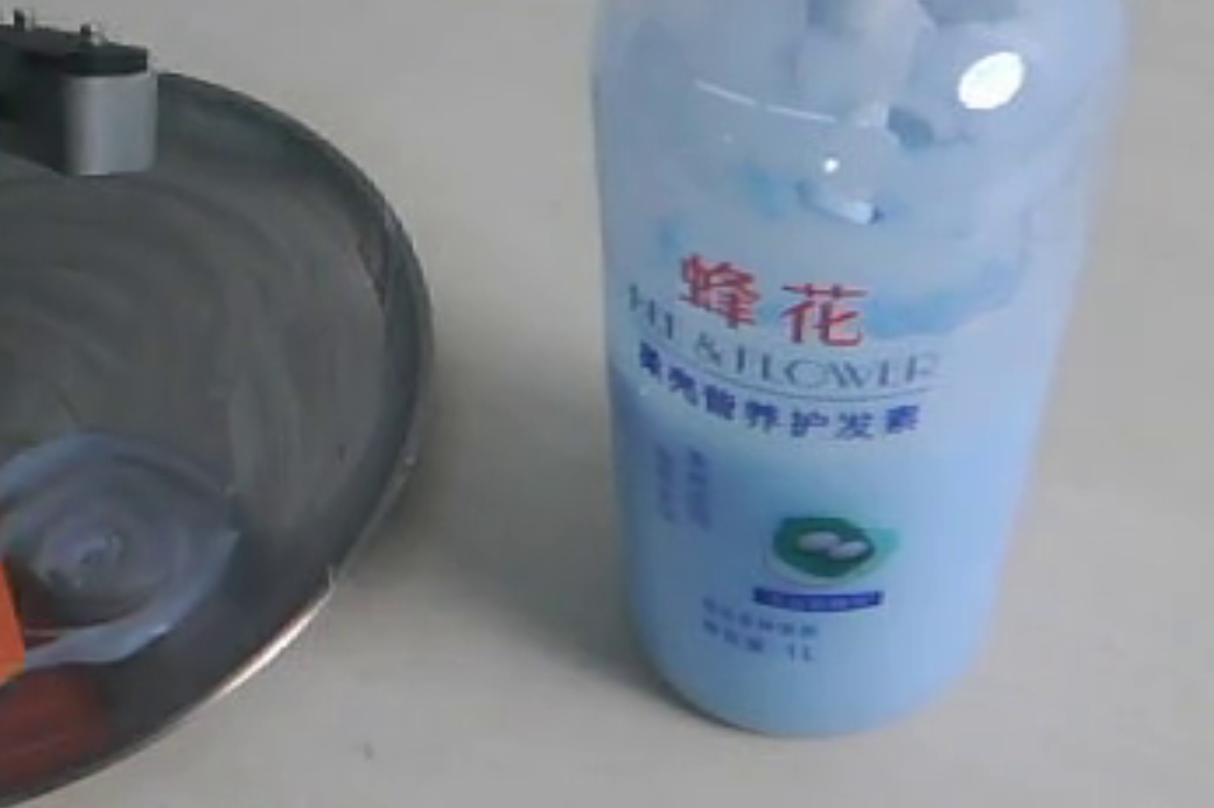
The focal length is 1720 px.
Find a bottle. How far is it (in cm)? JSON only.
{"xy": [862, 15], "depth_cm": 26.2}
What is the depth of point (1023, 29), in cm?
26.6
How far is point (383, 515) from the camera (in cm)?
43.8
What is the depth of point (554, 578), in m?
0.435
